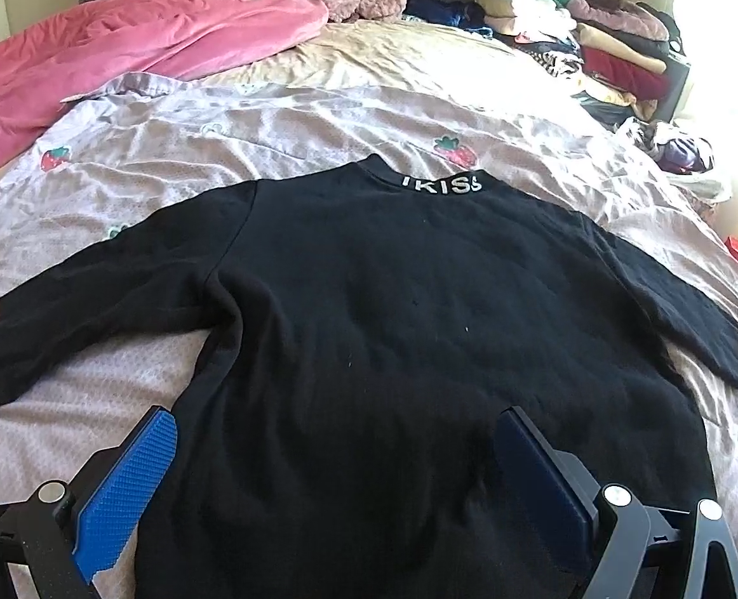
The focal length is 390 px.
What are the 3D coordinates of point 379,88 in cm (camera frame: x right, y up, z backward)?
(2.4, 35.0, -58.3)

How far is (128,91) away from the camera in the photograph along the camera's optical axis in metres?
0.56

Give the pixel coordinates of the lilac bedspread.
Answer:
(269, 135)

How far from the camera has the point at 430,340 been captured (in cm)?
27.4

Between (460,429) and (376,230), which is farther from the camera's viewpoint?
(376,230)

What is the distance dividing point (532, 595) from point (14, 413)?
0.36 meters

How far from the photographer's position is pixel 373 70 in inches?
30.08

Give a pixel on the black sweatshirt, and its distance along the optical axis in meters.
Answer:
(397,358), 0.258 meters

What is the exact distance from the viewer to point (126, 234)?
0.996ft

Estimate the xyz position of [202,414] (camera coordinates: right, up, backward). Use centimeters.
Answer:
(-9.5, -6.6, -20.4)

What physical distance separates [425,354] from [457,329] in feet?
0.12

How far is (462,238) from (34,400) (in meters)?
0.38

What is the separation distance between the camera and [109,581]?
135 millimetres

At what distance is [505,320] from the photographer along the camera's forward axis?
299mm

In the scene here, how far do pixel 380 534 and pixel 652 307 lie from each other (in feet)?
1.04

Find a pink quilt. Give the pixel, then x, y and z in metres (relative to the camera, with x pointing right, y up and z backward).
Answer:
(47, 72), at (-0.619, 0.463, -0.475)

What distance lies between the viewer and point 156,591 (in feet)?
0.44

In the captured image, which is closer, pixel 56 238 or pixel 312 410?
pixel 312 410

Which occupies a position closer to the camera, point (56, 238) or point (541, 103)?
point (56, 238)

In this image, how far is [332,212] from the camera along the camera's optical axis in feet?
1.15
